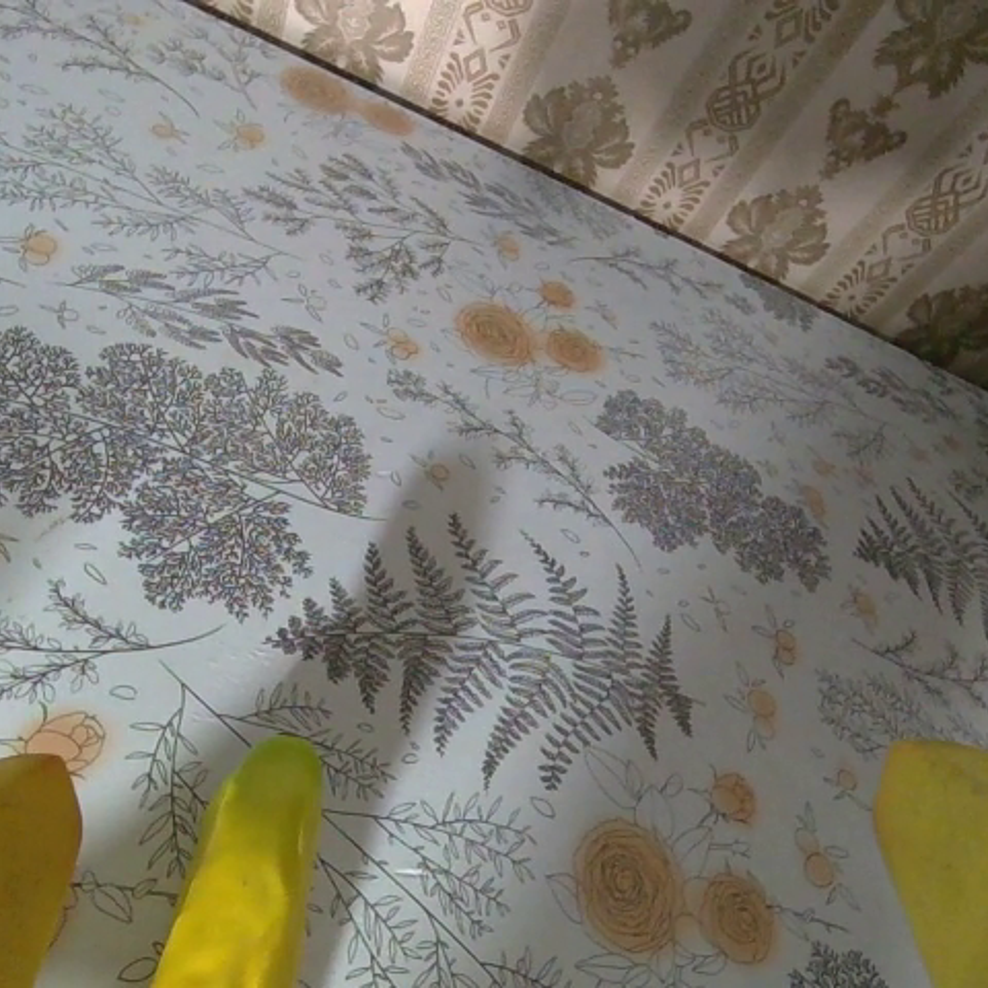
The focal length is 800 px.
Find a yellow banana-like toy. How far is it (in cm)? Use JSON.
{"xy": [248, 865], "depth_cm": 16.4}
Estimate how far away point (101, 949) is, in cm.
19.5
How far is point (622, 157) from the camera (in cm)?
48.2
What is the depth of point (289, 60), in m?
0.444
